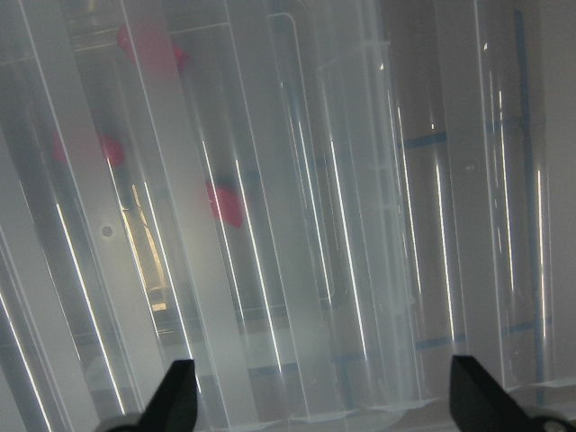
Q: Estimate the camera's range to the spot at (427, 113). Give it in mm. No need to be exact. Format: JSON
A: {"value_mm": 435}
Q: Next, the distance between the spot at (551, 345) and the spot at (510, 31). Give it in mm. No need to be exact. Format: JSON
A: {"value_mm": 365}
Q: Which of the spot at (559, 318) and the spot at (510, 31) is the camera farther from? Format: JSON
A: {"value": "spot at (559, 318)"}
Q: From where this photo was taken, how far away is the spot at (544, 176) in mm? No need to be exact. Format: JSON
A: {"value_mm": 452}
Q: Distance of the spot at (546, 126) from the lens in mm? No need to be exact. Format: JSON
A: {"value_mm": 440}
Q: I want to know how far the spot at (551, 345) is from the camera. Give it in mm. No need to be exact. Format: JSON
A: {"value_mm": 500}
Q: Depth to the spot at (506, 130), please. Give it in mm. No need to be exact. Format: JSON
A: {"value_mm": 440}
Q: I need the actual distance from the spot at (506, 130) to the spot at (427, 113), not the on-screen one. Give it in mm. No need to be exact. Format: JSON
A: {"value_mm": 87}
